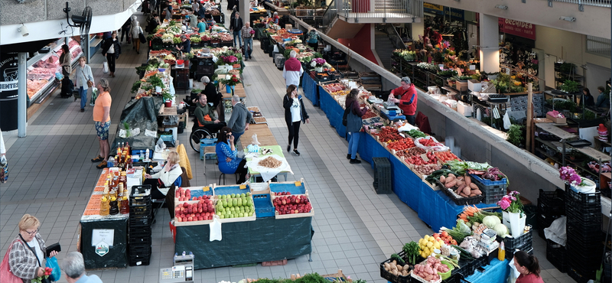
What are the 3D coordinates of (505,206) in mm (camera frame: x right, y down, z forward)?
(2619, 860, 7965)

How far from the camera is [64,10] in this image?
10.9 m

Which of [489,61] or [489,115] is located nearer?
[489,115]

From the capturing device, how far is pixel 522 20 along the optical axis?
55.2 ft

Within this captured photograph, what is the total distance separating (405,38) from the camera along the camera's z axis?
1200 inches

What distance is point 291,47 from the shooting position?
22703mm

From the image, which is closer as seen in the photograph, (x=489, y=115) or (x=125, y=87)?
(x=489, y=115)

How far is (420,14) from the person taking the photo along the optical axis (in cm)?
2423

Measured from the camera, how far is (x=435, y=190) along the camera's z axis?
9.59 meters

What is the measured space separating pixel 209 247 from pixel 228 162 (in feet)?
9.39

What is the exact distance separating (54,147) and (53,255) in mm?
7728

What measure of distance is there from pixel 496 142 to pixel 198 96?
7.13 m

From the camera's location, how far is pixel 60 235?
9750 mm

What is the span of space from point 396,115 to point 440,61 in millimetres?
8734

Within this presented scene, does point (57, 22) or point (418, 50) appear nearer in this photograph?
point (57, 22)

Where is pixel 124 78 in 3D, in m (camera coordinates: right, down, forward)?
(-6.69, -2.32, 22.31)

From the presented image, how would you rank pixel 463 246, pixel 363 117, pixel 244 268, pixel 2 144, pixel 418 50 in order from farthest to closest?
pixel 418 50, pixel 363 117, pixel 2 144, pixel 244 268, pixel 463 246

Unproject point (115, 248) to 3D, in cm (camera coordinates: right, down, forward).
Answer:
(-271, 153, 862)

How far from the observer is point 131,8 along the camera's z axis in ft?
51.9

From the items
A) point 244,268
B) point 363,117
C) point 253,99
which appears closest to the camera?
point 244,268

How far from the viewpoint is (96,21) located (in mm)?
12102

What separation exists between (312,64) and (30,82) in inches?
334

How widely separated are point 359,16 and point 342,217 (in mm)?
15716
